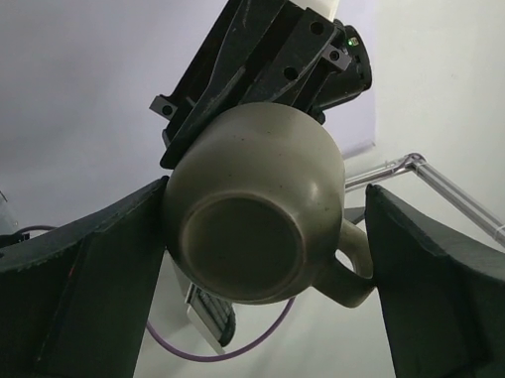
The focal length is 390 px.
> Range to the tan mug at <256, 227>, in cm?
10.7 cm
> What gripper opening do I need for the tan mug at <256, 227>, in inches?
2.2 in
